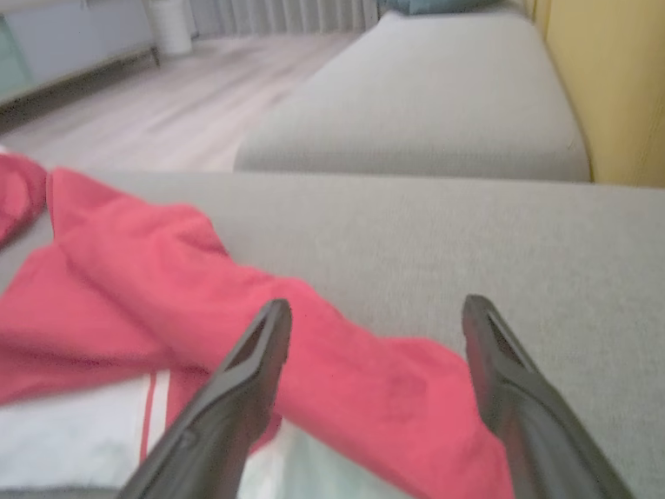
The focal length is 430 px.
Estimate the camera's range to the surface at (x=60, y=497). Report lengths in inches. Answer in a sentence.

Along the camera's viewing axis, the surface at (x=60, y=497) is 8.8 inches out.

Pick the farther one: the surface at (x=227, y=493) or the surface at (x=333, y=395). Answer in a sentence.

Of the two, the surface at (x=227, y=493) and the surface at (x=333, y=395), the farther is the surface at (x=333, y=395).

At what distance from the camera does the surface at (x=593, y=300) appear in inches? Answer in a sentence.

The distance between the lens and the surface at (x=593, y=300) is 10.4 inches.

